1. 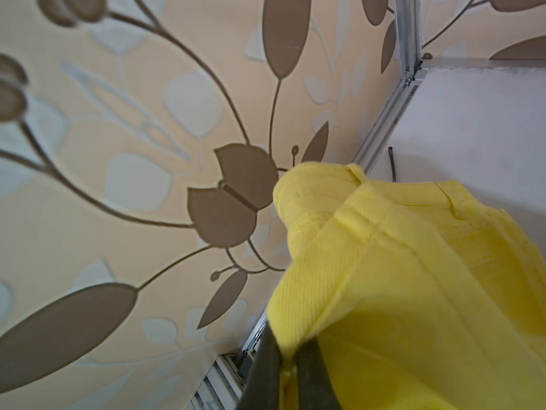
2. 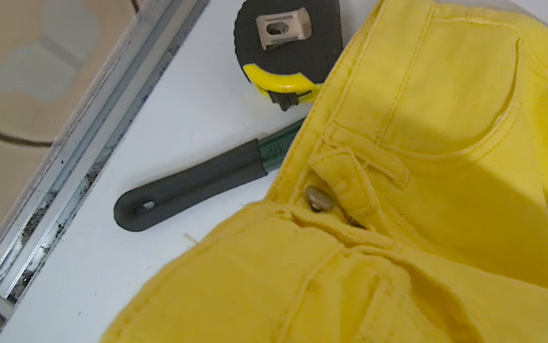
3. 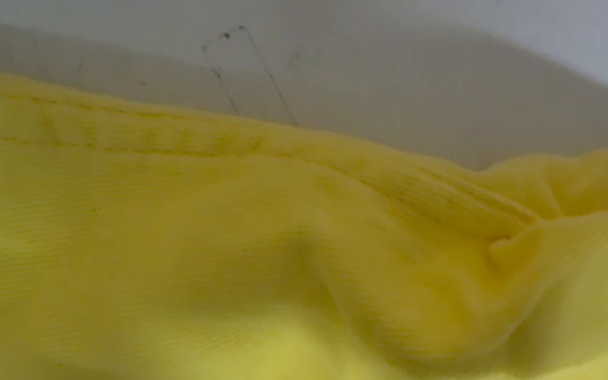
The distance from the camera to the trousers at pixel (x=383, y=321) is 11 cm.
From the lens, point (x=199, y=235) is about 12 cm away.
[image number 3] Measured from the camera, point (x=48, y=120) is 13 cm away.
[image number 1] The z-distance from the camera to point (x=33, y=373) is 26 cm.
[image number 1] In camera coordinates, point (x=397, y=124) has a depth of 45 cm.
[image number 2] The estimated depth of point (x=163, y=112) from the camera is 30 cm.
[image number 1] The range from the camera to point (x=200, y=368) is 43 cm.
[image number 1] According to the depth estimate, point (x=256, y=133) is 32 cm from the camera.
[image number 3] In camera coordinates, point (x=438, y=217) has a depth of 12 cm.
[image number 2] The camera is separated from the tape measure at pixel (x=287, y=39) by 26 cm.
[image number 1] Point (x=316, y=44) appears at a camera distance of 33 cm.
